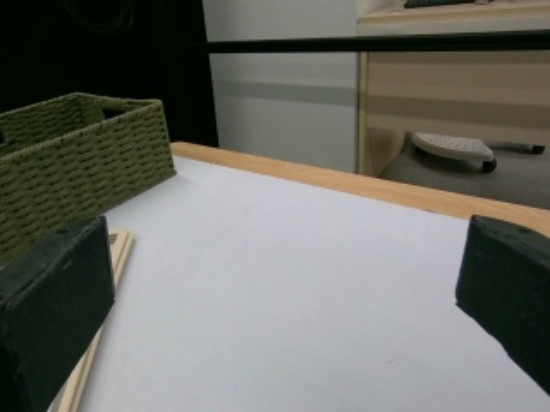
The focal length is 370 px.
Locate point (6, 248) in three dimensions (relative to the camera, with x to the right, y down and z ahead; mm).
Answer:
(-315, 49, 414)

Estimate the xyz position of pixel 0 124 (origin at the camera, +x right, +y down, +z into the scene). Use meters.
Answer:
(-0.458, -0.137, 0.590)

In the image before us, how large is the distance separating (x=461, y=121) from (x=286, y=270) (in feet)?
4.064

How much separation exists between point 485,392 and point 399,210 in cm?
23.3

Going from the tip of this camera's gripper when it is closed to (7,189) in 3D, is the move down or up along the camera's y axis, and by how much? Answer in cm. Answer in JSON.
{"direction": "up", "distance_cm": 2.5}

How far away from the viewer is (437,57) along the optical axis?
1.318m

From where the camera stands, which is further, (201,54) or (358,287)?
(201,54)

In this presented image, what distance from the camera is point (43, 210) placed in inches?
17.36

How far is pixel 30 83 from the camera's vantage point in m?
0.979

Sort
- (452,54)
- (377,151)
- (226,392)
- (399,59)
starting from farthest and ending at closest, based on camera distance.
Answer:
(377,151) > (399,59) > (452,54) > (226,392)

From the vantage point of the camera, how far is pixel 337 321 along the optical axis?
0.314m

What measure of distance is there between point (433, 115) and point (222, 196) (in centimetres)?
114.5

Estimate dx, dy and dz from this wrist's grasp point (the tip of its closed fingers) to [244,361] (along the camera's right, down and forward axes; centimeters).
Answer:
(-2.5, 11.3, 17.4)

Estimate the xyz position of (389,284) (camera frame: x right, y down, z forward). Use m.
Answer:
(0.103, 0.071, 0.348)

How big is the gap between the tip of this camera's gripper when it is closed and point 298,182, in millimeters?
431

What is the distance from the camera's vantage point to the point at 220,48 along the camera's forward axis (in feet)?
4.548

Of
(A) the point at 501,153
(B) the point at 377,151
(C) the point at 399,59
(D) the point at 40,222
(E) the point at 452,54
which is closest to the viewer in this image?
(D) the point at 40,222

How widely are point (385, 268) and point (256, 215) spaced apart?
0.174 metres

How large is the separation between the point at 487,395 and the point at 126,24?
1323mm

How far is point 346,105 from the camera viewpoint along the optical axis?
153.7 centimetres

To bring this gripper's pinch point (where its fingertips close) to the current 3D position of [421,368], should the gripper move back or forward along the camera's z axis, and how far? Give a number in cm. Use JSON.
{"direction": "forward", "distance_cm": 15.8}

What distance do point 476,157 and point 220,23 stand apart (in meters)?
1.280

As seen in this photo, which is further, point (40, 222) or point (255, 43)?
point (255, 43)

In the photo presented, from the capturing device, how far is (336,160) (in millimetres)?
1669

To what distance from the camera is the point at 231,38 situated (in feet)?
5.060

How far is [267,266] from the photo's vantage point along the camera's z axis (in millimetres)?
384

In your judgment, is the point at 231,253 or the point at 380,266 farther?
the point at 231,253
